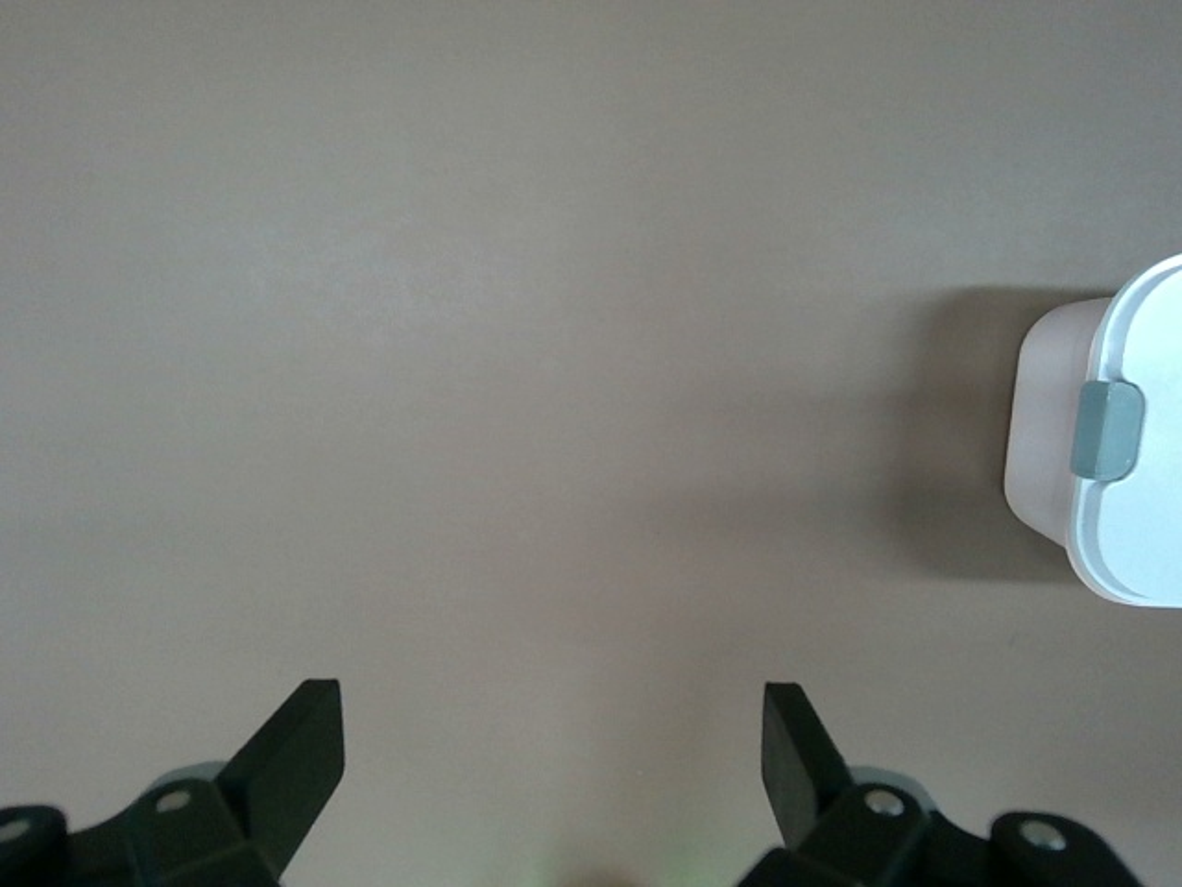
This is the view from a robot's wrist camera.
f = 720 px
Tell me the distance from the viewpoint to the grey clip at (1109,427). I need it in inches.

Estimated at 18.3 in.

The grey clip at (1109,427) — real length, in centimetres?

About 6.8 cm, I think.

